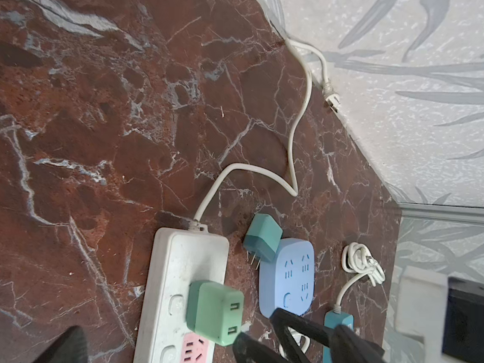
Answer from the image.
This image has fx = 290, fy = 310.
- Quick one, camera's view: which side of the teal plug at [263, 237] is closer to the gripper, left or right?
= left
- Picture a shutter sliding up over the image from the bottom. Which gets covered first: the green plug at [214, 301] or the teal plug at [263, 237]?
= the green plug
